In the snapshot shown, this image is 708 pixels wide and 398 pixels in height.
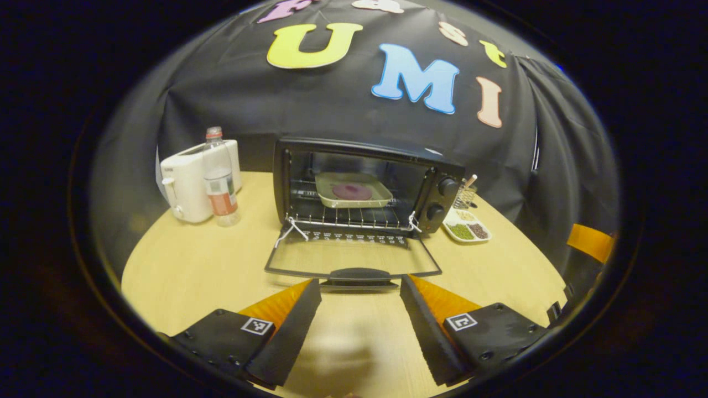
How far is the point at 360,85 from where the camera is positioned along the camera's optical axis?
1.659 ft

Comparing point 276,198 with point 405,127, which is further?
point 405,127

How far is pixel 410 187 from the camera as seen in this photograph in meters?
0.387

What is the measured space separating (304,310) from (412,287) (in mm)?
84

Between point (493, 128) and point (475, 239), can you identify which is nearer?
point (475, 239)

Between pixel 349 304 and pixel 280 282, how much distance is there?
122 mm

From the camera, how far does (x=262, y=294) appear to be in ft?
0.712

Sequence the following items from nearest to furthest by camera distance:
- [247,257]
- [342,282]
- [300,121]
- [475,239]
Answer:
[342,282] → [247,257] → [475,239] → [300,121]

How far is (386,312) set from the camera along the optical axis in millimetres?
221

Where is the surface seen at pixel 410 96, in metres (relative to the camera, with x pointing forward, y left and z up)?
(0.534, -0.214, 0.452)

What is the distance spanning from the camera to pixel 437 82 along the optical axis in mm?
501

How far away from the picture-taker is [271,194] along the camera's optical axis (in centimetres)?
50.7

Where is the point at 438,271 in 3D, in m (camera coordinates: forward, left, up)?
(0.289, -0.164, -0.154)

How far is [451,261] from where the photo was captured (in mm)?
335

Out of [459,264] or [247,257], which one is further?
[459,264]

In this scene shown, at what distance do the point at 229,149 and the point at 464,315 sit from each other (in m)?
0.555

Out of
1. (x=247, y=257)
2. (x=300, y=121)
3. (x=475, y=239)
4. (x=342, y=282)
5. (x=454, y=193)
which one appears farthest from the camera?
(x=300, y=121)

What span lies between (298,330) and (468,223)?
54.5 cm

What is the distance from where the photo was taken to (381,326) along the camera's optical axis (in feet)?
0.639

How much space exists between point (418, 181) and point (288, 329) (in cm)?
35.3

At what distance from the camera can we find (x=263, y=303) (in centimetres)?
9.2

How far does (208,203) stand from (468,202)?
2.595ft

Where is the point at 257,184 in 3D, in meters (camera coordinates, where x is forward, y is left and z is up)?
(0.561, 0.343, 0.069)
